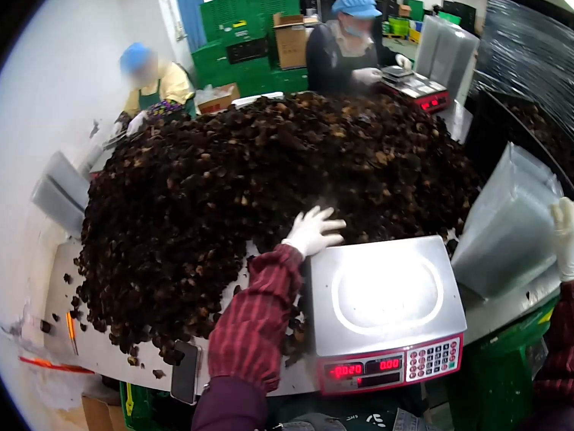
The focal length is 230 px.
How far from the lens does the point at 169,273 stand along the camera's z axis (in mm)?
567

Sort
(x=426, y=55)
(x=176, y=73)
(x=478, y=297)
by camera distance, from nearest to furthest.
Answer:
1. (x=478, y=297)
2. (x=426, y=55)
3. (x=176, y=73)

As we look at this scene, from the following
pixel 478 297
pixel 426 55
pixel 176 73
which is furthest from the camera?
pixel 176 73

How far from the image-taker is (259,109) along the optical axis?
24.28 inches

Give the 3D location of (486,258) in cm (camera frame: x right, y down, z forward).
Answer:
(39.8, 8.5, 33.6)

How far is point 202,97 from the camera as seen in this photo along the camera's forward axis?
6.703 feet

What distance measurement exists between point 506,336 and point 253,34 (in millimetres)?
2743

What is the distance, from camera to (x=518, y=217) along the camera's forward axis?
25.4 centimetres

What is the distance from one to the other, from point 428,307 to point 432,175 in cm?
38.0

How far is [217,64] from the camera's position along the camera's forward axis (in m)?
2.114

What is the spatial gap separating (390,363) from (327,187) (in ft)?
1.392

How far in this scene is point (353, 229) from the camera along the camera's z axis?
54.9cm

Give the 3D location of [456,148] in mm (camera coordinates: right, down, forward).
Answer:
(560, -239, 611)

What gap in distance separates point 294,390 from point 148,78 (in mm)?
1715

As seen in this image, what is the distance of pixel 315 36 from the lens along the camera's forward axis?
3.160ft

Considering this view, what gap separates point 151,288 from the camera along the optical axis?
0.558 metres

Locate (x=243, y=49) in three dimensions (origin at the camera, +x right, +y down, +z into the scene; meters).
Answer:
(-0.532, -1.718, 1.953)

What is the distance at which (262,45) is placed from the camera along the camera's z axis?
6.417 ft

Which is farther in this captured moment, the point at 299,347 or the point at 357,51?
the point at 357,51

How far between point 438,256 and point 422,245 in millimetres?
45

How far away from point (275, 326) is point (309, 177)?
1.246 ft
